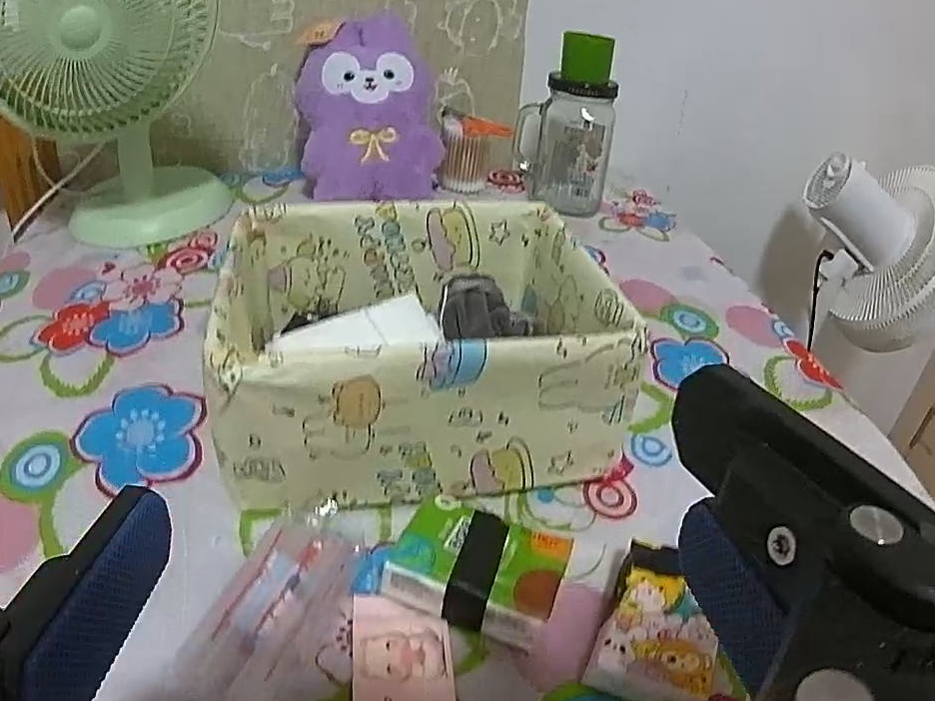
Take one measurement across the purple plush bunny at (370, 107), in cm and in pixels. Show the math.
Real size: about 13.2 cm
Edges: (300, 114), (432, 102)
Apparent size = sqrt((432 - 300)^2 + (114 - 102)^2) = 133 px
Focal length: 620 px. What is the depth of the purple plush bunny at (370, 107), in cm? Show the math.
Depth = focal length * real size / apparent size = 620 * 13.2 / 133 = 61.5 cm
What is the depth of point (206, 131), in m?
0.655
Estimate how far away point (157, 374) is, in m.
0.371
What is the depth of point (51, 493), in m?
0.281
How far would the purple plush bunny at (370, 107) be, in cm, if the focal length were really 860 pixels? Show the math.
Depth = focal length * real size / apparent size = 860 * 13.2 / 133 = 85.4 cm
